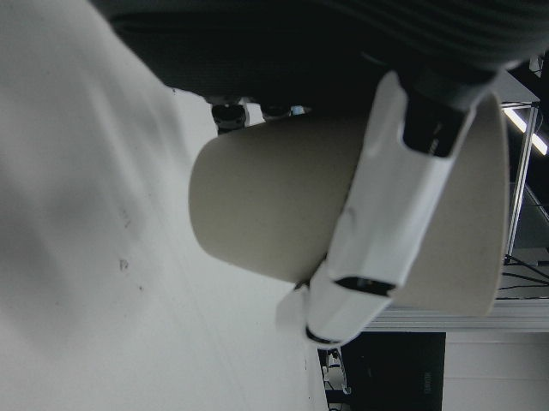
Operator: Tell me the distance from the camera to the cup at 265,214.
Robot: 11.7 cm.
Operator: Find the distance between point 188,308 and the camera.
Robot: 29.9 cm.
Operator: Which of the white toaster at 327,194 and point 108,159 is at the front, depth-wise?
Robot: There isn't a white toaster in this view.
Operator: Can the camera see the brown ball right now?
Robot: No.
Operator: Give me the range from the camera to point 289,234.
Robot: 11.4 cm.
